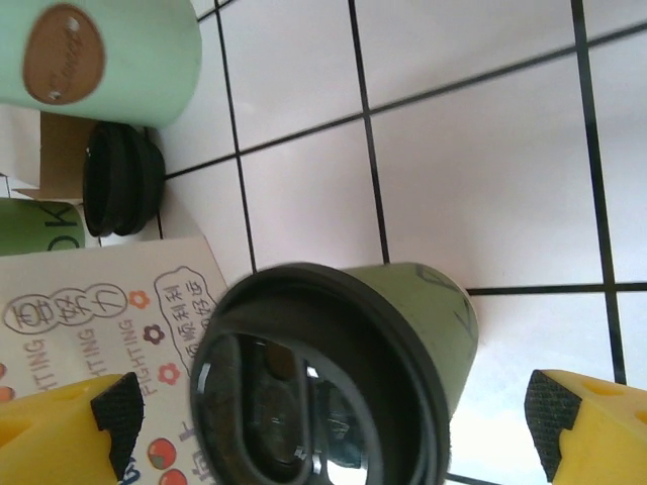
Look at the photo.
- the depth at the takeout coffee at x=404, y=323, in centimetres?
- 10.9 cm.
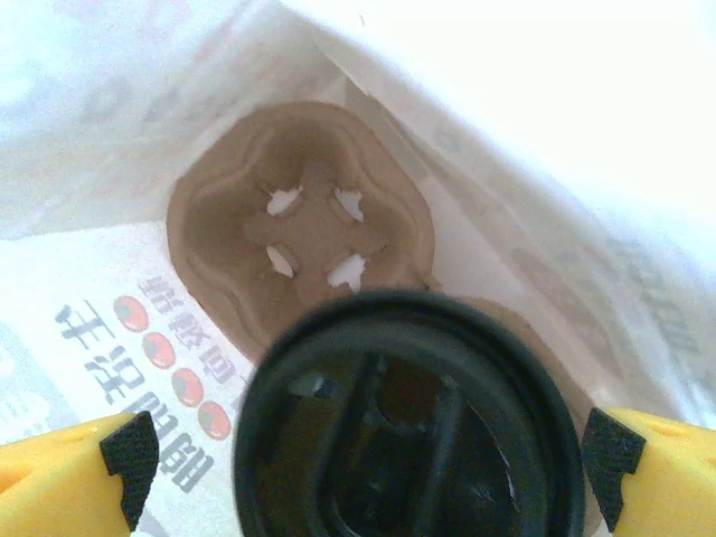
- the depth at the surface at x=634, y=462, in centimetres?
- 7.6 cm.
